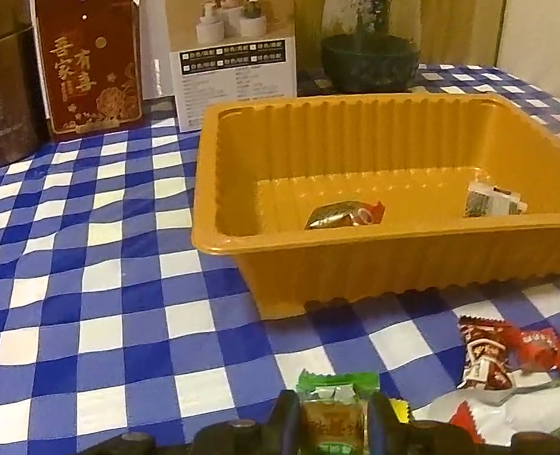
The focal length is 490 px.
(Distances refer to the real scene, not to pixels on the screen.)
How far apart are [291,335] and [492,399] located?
0.116m

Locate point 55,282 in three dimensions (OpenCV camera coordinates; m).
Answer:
(-0.155, 0.034, 0.309)

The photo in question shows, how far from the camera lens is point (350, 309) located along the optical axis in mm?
284

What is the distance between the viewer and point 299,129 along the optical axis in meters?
0.405

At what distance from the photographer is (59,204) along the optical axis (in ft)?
1.312

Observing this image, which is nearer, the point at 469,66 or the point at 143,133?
the point at 143,133

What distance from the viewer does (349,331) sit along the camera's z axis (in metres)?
0.269

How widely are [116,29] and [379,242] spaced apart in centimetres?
38.6

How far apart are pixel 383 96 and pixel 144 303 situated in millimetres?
261

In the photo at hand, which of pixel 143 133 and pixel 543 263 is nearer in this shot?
pixel 543 263

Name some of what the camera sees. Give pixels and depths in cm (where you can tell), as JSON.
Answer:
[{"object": "silver packet", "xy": [551, 413], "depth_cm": 18.5}, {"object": "orange tray", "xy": [480, 255], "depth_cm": 26.6}, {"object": "glass jar", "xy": [371, 33]}, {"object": "green-wrapped candy", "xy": [332, 423], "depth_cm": 13.2}, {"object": "white carton", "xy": [233, 33], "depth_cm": 47.5}, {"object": "red box", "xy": [94, 59], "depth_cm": 47.9}]

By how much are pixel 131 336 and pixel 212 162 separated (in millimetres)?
118

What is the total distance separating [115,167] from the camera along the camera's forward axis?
0.453m

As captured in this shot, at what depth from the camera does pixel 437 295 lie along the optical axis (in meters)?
0.288

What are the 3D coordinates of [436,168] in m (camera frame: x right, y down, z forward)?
(0.140, -0.056, 0.426)

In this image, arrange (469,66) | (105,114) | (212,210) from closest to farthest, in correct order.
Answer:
1. (212,210)
2. (105,114)
3. (469,66)

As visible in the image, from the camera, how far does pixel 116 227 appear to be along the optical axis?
0.365 m

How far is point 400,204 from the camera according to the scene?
37.9cm
